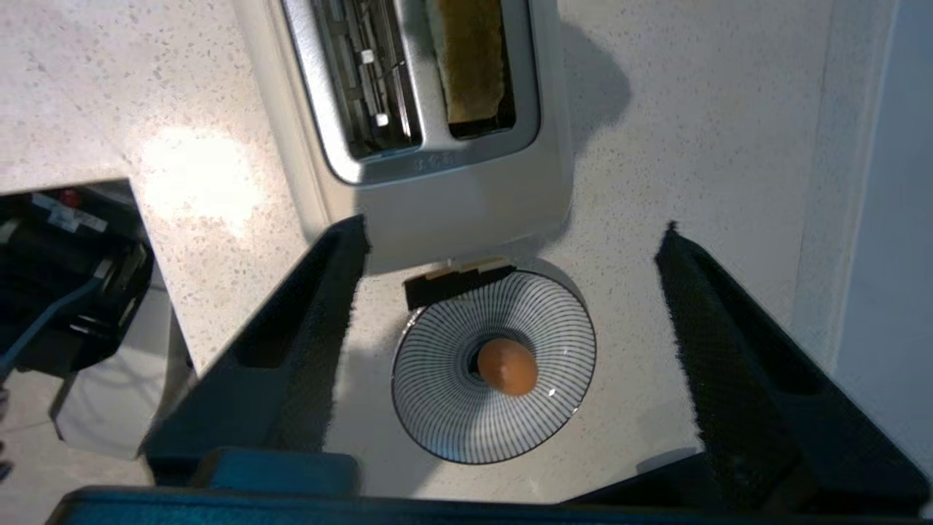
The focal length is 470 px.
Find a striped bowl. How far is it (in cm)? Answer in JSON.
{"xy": [474, 425], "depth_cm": 42.0}
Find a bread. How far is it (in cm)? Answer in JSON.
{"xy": [461, 66], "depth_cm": 17.9}
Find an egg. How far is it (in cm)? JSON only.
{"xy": [506, 363], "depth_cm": 37.4}
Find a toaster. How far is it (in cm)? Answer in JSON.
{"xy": [458, 187], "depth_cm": 19.5}
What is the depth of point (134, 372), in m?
0.915
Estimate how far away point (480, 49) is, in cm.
17.8
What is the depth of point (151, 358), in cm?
91.8
